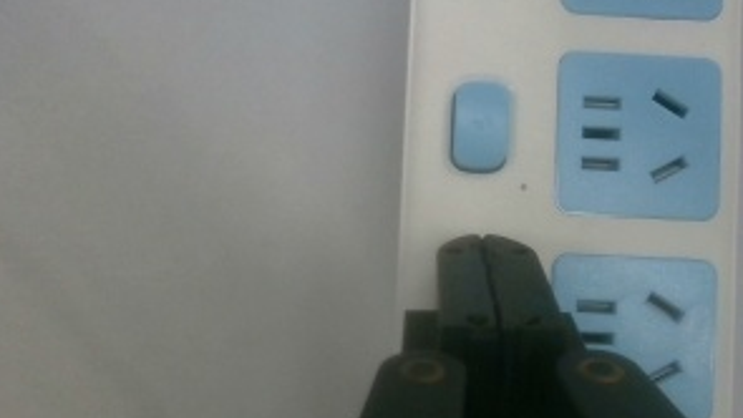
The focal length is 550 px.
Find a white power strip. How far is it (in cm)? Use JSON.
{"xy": [572, 147], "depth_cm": 11.4}
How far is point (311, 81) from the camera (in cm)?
14.4
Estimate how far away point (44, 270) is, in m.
0.14
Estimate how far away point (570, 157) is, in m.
0.11
